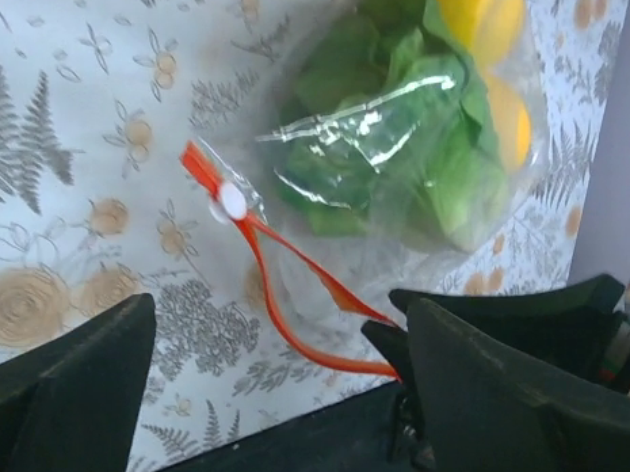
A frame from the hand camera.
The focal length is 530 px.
[request] Should you shift left or right to be lined up with the orange-red zip strip?
[reply] Right
[request] depth from camera for the orange-red zip strip
Measure in cm. Round it.
[reply] 41 cm
